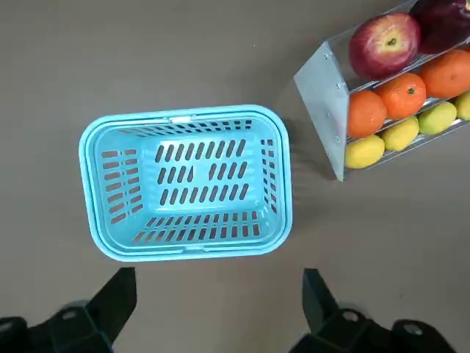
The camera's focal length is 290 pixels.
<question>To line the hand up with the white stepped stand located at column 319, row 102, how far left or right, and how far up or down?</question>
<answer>14.8 centimetres right and 14.3 centimetres up should do it.</answer>
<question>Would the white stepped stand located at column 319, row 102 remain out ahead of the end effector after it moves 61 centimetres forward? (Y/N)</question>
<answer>N</answer>
